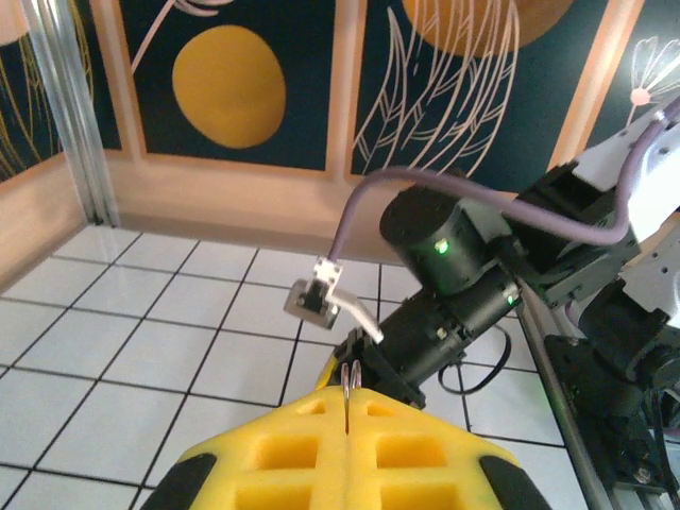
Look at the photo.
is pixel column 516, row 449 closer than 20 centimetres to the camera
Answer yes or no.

no

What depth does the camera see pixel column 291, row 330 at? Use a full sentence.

The distance between the lens and pixel column 291, row 330 is 54.0 centimetres.

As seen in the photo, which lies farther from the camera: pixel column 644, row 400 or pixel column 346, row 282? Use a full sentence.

Of pixel column 644, row 400 and pixel column 346, row 282, the one farther from the camera is pixel column 346, row 282.

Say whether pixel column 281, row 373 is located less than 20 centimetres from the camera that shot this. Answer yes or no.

no

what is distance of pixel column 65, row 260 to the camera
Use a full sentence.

The image puts pixel column 65, row 260 at a depth of 62.3 centimetres.

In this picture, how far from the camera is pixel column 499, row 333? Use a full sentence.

Along the camera's viewing axis, pixel column 499, row 333 is 56.7 centimetres out.

